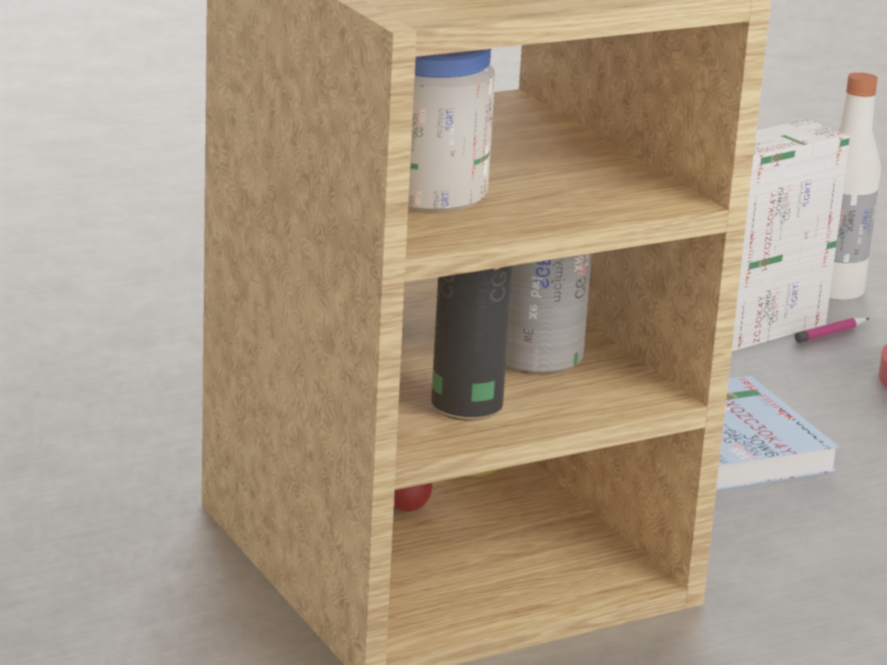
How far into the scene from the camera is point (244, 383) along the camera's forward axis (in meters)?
1.750

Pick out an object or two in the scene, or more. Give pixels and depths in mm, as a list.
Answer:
- bottle (857,189): 2309 mm

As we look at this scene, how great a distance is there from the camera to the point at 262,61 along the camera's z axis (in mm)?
1627

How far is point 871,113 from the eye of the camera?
7.540ft

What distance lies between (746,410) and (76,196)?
859 millimetres

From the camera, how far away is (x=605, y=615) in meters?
1.722

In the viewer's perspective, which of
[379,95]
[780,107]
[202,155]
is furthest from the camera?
[780,107]

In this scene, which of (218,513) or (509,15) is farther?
(218,513)

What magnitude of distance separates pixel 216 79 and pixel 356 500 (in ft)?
1.134

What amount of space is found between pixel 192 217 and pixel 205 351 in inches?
26.85

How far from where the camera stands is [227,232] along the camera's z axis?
173.5cm

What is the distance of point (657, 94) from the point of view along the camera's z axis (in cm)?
168.7

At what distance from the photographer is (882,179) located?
2.709 meters

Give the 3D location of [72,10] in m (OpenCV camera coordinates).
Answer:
(-0.521, -0.452, 3.191)

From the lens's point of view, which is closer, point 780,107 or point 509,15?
point 509,15

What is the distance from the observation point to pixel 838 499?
194.2 centimetres

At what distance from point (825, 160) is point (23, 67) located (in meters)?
1.187

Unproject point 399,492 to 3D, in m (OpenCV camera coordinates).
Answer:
(-0.035, 0.128, 1.825)
